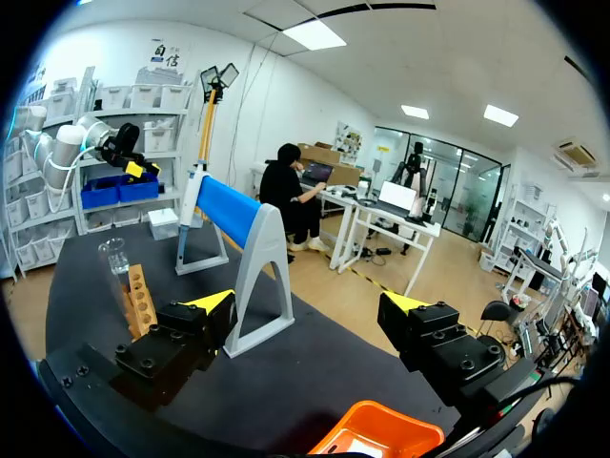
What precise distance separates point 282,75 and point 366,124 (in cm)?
314.4

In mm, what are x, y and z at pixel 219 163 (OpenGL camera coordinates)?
(-1175, 777, -2392)

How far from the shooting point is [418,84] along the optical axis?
91.67 inches

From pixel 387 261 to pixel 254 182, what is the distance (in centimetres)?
213.7

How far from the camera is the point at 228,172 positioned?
8.399ft

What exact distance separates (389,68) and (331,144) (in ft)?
7.097

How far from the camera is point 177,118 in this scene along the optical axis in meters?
1.655

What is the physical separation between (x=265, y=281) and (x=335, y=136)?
4.211m

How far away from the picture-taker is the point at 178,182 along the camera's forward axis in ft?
6.294

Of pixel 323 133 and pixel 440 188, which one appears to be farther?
pixel 440 188

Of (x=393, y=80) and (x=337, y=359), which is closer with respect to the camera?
(x=337, y=359)

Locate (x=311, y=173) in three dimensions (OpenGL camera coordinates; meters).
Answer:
(0.026, 0.578, -2.307)

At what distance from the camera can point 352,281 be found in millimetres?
1915

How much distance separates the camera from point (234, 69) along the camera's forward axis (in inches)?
53.45

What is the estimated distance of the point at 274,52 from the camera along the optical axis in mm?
2220

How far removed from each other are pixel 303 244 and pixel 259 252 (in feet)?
6.673

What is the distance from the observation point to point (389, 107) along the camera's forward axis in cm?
399.3

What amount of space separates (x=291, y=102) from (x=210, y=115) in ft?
5.925

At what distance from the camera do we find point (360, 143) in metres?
5.013

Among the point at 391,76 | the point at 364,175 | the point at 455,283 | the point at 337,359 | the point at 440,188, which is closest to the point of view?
the point at 337,359

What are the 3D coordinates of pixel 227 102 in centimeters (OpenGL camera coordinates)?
(-106.1, 156.1, -212.7)

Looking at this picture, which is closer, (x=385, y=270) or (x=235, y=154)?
(x=385, y=270)

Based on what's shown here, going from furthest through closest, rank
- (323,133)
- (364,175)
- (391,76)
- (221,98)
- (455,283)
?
(364,175)
(323,133)
(391,76)
(455,283)
(221,98)
